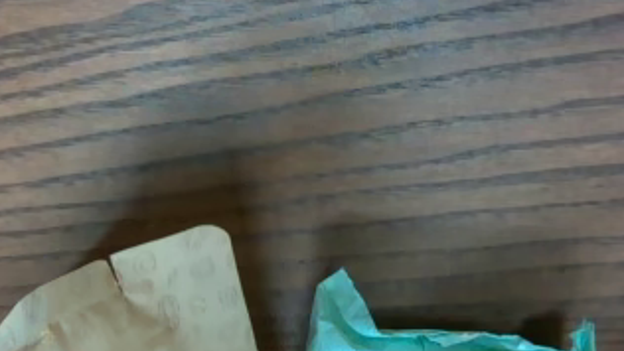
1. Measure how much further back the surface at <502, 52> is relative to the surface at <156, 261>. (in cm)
It's 3.6 cm deeper.
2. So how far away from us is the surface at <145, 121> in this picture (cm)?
Depth: 17.8 cm.
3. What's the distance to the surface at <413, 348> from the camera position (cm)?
15.5 cm or so.
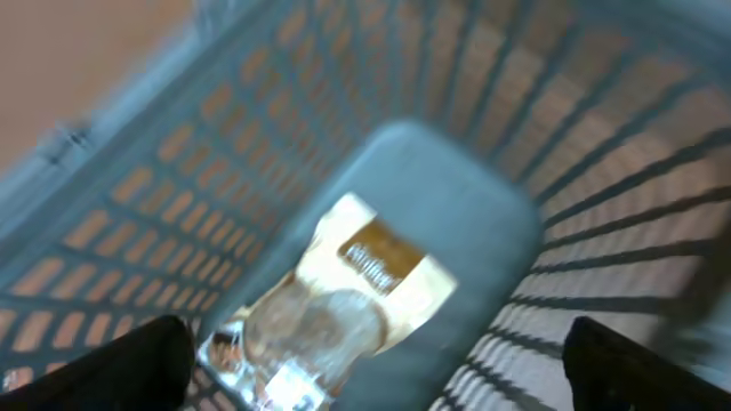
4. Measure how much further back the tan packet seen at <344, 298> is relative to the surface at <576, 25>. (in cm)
It's 14.4 cm deeper.
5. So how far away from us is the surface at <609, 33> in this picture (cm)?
Depth: 22.7 cm.
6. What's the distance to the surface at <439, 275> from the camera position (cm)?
39.6 cm or so.
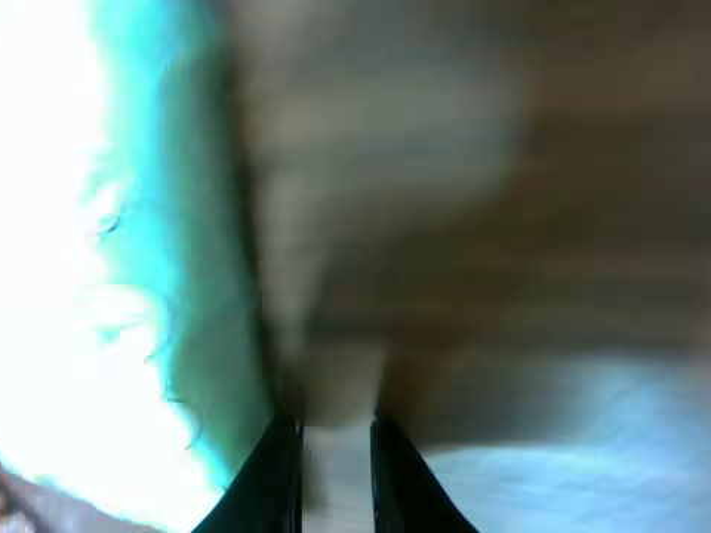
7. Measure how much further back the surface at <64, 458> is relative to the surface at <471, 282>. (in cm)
It's 5.5 cm deeper.
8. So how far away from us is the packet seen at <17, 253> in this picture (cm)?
Depth: 9.9 cm.
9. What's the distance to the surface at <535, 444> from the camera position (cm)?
8.6 cm or so.
